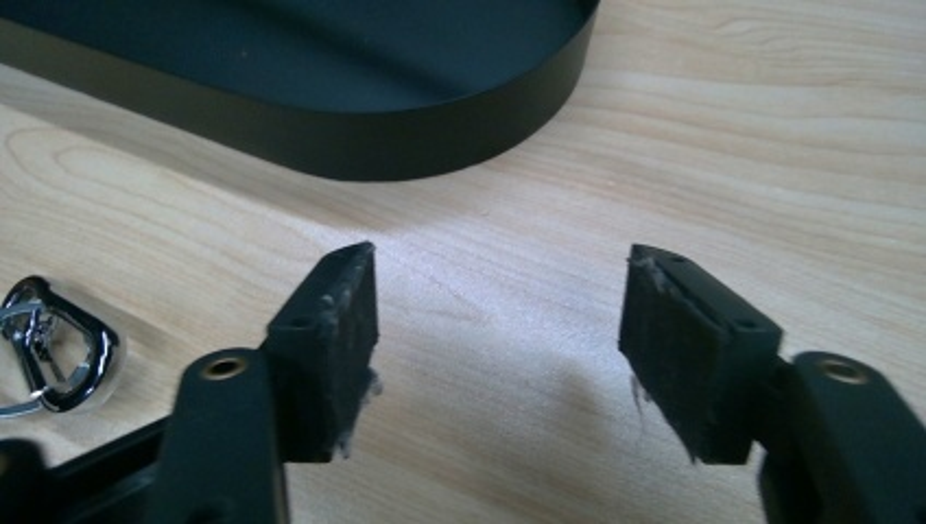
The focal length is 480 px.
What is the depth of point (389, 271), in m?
0.136
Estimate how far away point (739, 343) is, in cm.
6.7
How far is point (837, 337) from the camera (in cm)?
12.6
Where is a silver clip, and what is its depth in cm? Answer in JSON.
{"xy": [33, 308], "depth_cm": 12.1}
